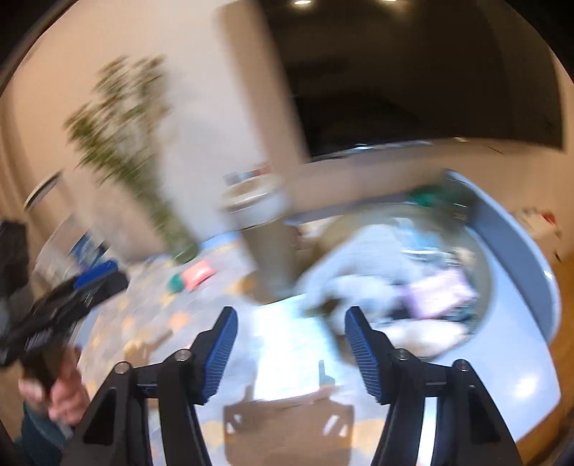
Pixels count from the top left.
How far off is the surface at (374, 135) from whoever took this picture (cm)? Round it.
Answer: Around 33 centimetres
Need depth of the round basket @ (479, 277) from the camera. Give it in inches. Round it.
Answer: Around 9 inches
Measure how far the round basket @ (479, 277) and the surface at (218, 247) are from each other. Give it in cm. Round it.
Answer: Around 55 centimetres
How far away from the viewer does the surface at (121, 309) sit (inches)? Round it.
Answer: Around 18 inches
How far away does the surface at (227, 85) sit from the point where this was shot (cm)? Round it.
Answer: Around 35 centimetres
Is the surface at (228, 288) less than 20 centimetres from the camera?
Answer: No
